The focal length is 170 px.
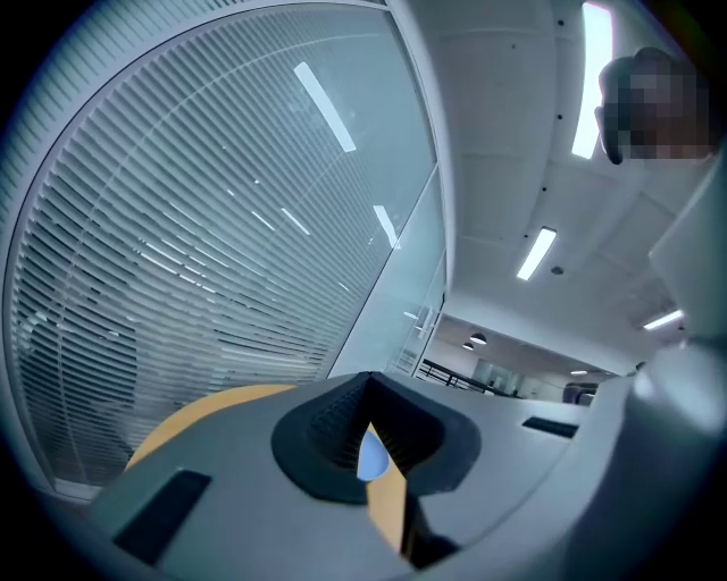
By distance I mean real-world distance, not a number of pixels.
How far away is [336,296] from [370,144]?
2.085ft

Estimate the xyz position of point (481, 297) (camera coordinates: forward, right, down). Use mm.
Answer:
(3514, 2651, 180)

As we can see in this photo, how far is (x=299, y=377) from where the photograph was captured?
0.650 meters

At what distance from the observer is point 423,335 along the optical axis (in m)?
2.559

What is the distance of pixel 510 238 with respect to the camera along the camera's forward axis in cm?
261.1

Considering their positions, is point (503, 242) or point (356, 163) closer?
point (356, 163)

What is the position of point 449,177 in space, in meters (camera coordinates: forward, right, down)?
(1.425, 0.828, -1.115)

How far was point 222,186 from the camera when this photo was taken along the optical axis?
0.275 m

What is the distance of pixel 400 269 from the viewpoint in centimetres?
108.1

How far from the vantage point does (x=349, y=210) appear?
60.0 centimetres

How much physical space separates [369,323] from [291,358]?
19.07 inches

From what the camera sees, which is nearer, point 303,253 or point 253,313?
point 253,313

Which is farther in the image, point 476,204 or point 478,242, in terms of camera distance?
point 478,242

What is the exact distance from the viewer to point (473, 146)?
160.5 cm

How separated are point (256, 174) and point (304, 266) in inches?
11.54

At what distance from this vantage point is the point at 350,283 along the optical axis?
0.736 m

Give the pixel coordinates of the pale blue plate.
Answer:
(372,454)

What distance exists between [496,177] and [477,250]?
1.779m
